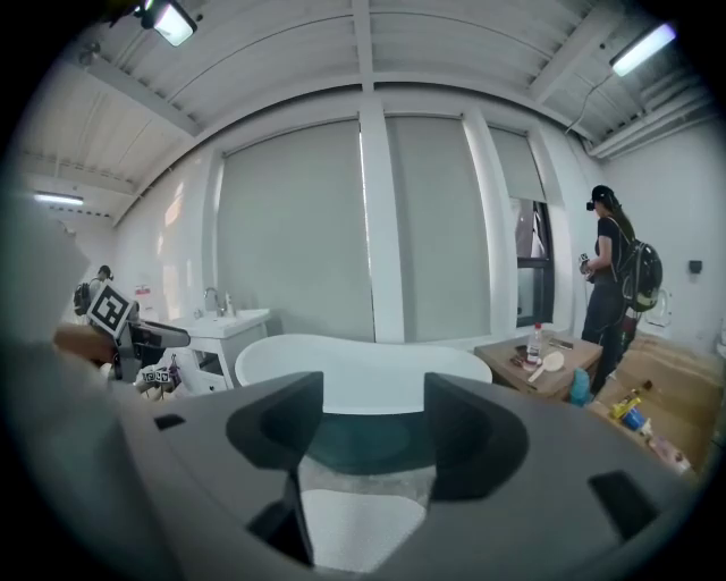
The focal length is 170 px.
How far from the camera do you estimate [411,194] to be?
1.289 m

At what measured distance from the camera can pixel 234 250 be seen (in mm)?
1405

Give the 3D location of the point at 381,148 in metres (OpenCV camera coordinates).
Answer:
(0.102, -1.133, 1.137)

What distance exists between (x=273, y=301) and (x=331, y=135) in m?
1.637

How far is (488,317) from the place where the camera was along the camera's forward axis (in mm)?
1319

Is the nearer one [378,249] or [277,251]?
[378,249]

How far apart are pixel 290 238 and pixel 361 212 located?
634 mm

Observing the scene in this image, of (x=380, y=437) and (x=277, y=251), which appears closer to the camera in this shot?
(x=380, y=437)

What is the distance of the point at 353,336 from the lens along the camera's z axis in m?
1.366

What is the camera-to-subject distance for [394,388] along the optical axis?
3.339 feet

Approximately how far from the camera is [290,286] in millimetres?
1379

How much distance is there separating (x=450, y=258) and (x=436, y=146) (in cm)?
105.4

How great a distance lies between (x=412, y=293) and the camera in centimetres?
134.1

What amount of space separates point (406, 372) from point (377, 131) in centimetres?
187.5

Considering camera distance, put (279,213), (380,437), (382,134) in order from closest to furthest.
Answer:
(380,437) → (382,134) → (279,213)

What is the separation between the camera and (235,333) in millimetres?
855

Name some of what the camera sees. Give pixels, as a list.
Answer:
- mat (352,516)

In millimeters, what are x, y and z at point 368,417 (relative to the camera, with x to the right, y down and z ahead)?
(-3, 444, 520)
